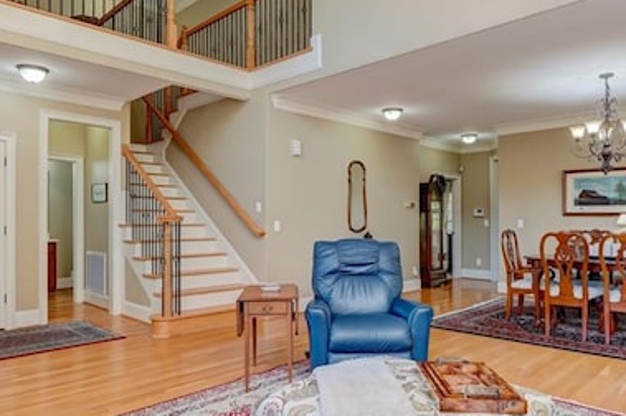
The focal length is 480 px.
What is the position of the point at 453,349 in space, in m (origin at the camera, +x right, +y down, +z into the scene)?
(1.27, 1.28, 4.33)

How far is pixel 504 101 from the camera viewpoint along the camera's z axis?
615 cm

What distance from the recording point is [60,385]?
3.41 meters

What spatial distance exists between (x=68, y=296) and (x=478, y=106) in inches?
259

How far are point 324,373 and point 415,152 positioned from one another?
247 inches

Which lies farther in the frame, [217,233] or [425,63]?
[217,233]

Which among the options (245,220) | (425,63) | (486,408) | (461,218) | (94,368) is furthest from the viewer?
(461,218)

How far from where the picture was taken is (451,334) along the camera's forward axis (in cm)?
488

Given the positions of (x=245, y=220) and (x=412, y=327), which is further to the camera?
(x=245, y=220)

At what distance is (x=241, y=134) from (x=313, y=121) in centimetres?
96

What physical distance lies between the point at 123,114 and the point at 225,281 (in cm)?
255

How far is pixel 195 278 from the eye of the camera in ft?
18.5

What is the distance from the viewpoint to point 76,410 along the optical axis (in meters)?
2.96

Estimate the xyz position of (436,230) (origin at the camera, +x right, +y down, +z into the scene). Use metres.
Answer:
(2.25, 0.41, 8.73)

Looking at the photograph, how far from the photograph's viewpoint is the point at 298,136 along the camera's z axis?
621 centimetres

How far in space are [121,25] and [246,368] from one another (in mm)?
6174

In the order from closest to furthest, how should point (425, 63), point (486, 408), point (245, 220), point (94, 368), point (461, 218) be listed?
point (486, 408), point (94, 368), point (425, 63), point (245, 220), point (461, 218)

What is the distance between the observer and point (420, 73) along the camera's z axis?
16.3 feet

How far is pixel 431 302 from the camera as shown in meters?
6.69

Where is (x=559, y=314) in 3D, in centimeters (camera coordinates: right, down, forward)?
(290, 126, 564)

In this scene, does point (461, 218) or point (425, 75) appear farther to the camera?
point (461, 218)

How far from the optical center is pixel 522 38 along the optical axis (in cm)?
403

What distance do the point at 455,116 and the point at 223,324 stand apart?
4360 mm
